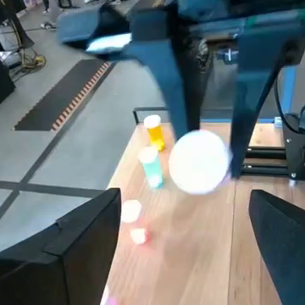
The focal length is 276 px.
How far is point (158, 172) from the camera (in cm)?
40.9
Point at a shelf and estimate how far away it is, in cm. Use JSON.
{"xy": [181, 253], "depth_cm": 33.1}
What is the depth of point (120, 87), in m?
2.97
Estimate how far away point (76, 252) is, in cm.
6.3
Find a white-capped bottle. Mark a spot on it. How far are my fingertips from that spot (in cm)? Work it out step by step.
Where the fingertips would meet: pixel (191, 203), depth ~ 11.0 cm
White-capped bottle: pixel (196, 163), depth ~ 13.5 cm
Ahead = object depth - fingertip depth = 13.5 - 11.0 = 2.5 cm
Right of the fingertips ~ 0.5 cm
Down from the fingertips ~ -1.5 cm
Straight-line distance = sqrt(ahead**2 + right**2 + down**2) = sqrt(2.5**2 + 0.5**2 + (-1.5)**2) = 3.0 cm
